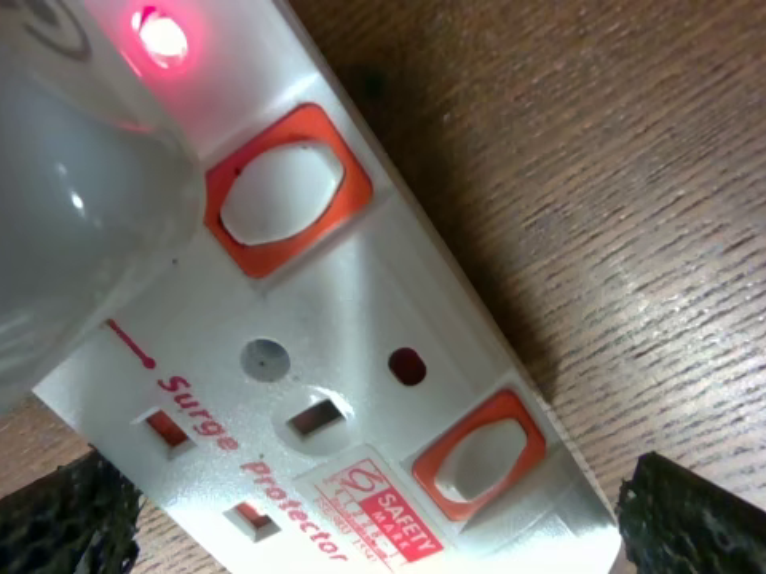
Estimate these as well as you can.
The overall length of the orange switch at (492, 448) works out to 0.021m.
